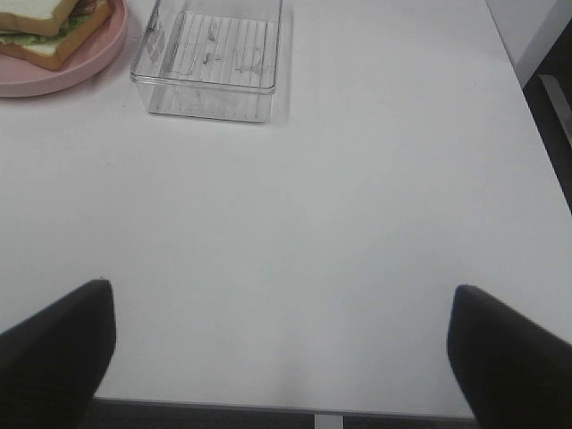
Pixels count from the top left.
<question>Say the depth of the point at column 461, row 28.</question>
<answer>56.9cm</answer>
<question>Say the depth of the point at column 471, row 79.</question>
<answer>51.4cm</answer>
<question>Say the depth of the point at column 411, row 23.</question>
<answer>56.5cm</answer>
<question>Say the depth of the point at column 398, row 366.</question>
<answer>32.1cm</answer>
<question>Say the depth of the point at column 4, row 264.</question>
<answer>33.9cm</answer>
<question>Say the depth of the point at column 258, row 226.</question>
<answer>37.7cm</answer>
